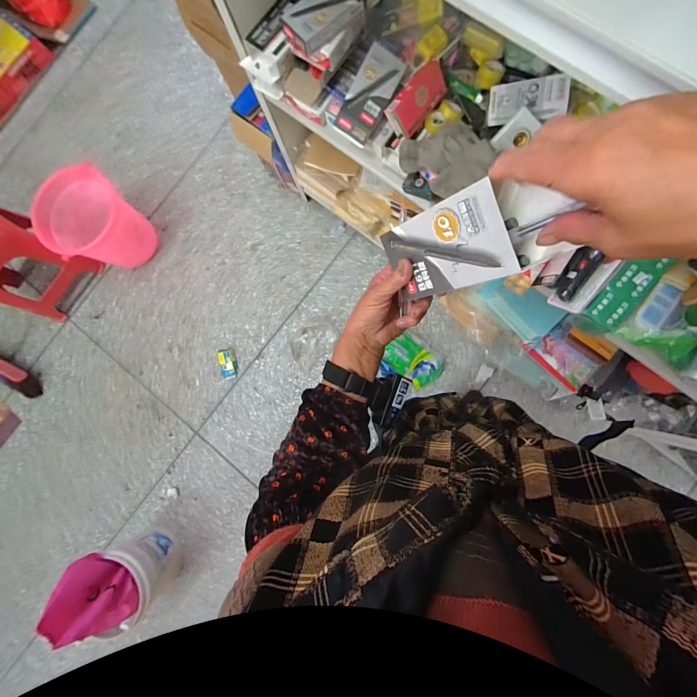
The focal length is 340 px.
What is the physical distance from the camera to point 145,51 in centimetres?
159.7

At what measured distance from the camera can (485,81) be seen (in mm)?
746

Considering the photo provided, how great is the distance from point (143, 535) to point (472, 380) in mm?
1419

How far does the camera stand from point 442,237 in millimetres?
326

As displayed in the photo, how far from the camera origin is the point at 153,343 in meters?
1.48

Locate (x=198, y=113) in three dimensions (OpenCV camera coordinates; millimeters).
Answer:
(-682, -1065, 1550)

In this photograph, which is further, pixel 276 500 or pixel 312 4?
pixel 312 4

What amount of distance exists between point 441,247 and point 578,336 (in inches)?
31.46

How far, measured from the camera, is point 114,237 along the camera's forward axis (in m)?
1.27

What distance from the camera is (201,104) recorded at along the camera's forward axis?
1546mm

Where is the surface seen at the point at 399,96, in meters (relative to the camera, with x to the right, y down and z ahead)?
(0.109, -0.543, 0.737)

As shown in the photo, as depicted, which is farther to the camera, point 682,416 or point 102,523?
point 102,523

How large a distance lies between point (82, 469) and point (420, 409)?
5.181 ft

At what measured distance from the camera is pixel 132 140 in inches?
61.82

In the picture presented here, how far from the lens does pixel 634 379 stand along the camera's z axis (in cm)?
103.5

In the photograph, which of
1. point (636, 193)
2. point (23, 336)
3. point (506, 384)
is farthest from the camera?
point (23, 336)

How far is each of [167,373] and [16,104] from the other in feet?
4.76

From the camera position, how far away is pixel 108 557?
1.11 m

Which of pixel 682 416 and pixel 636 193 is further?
pixel 682 416

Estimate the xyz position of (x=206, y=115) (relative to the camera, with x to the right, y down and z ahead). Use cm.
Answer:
(-64.1, -104.9, 153.9)

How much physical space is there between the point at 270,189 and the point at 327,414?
1.34 m

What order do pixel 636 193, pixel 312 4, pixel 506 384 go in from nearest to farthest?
1. pixel 636 193
2. pixel 312 4
3. pixel 506 384

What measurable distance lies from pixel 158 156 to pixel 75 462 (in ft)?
4.55
